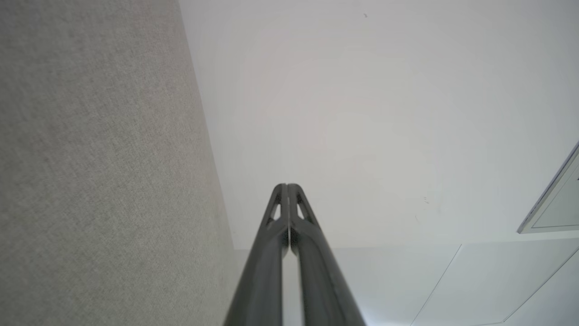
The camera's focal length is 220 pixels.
[INFO] 3D distance between the spot at column 92, row 278 and the spot at column 109, row 252: 2.1 cm.
[INFO] distance from camera to the spot at column 144, row 21: 23.5 cm.
[INFO] the spot at column 181, row 224 z-depth: 28.9 cm.
[INFO] dist the spot at column 148, row 266 to the spot at column 144, row 21: 25.4 cm.
[INFO] camera range to the spot at column 92, row 278: 16.1 cm.
[INFO] distance camera to the spot at column 148, row 266: 22.2 cm.
[INFO] greater camera distance (the spot at column 109, row 252, the spot at column 131, row 107): The spot at column 131, row 107.
